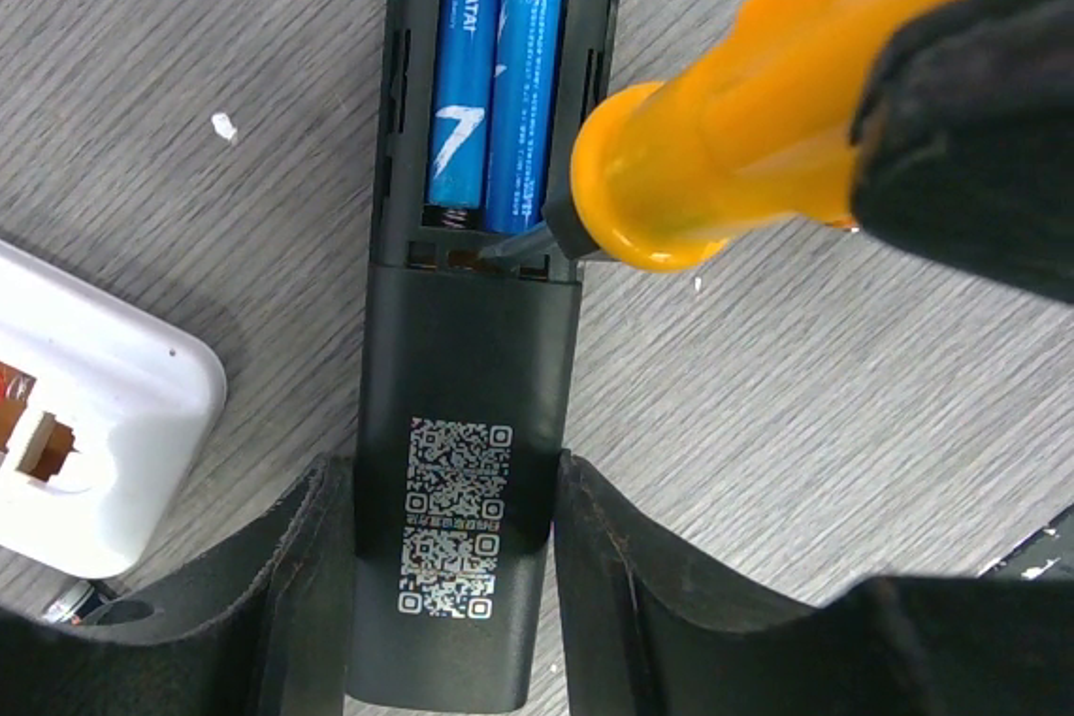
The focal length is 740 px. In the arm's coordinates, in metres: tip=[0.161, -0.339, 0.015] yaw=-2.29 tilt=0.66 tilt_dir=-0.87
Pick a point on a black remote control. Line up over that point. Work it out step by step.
Black remote control: at (462, 398)
Where the gripper would land: (456, 473)
Offset right in the picture ≈ 0.000 m
Offset up in the picture ≈ 0.018 m
Picture right, in the arm's axes = (cos(yaw), sin(yaw)) = (cos(-2.29), sin(-2.29)) = (-0.659, -0.752)
Picture up, in the arm's axes = (-sin(yaw), cos(yaw)) = (0.752, -0.659)
Move = offset right · picture right + offset up · picture up = 0.000 · (-0.659, -0.752) + 0.018 · (0.752, -0.659) = (0.014, -0.012) m
Goal = tip + move = (0.161, -0.339) + (0.014, -0.012) = (0.175, -0.351) m
Length of the move = √(0.014² + (-0.012)²) = 0.018 m
Lined up before the move (within 0.02 m)? 0.018 < 0.02, so yes
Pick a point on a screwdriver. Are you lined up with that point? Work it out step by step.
Screwdriver: at (520, 251)
Where the gripper would land: (456, 473)
Offset right in the picture ≈ 0.010 m
Offset up in the picture ≈ 0.045 m
Picture right, in the arm's axes = (cos(yaw), sin(yaw)) = (cos(-2.29), sin(-2.29)) = (-0.659, -0.752)
Picture up, in the arm's axes = (-sin(yaw), cos(yaw)) = (0.752, -0.659)
Move = offset right · picture right + offset up · picture up = 0.010 · (-0.659, -0.752) + 0.045 · (0.752, -0.659) = (0.027, -0.037) m
Goal = tip + move = (0.161, -0.339) + (0.027, -0.037) = (0.188, -0.376) m
Length of the move = √(0.027² + (-0.037)²) = 0.046 m
Lined up (within 0.02 m)? 0.046 ≥ 0.02, so no
